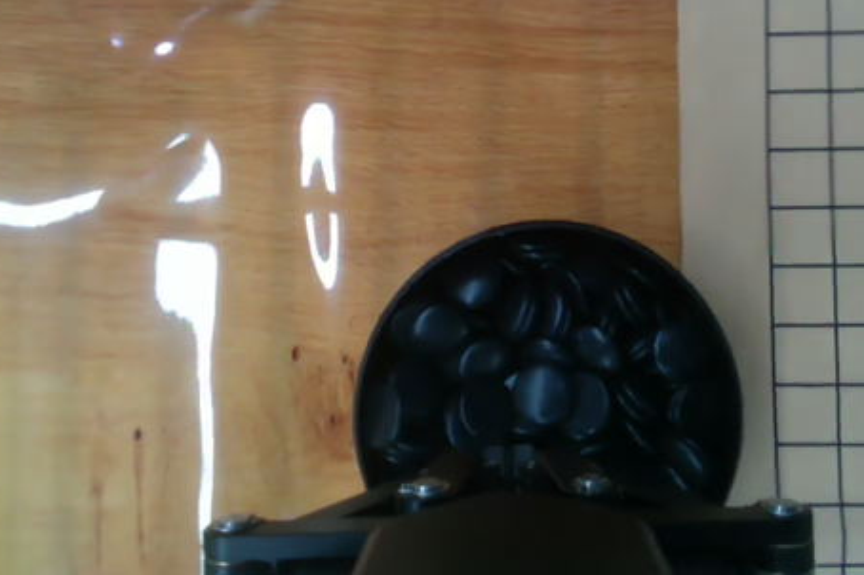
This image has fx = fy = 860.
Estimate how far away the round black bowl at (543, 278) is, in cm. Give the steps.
Real size ~ 12.5 cm
Edges: (368, 349), (735, 365)
Size in pixels = sqrt((735 - 368)**2 + (365 - 349)**2) = 367 px
Distance = focal length * real size / size in pixels = 860 * 12.5 / 367 = 29.3 cm
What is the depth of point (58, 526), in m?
0.328
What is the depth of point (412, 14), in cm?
33.6
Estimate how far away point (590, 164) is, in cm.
33.5
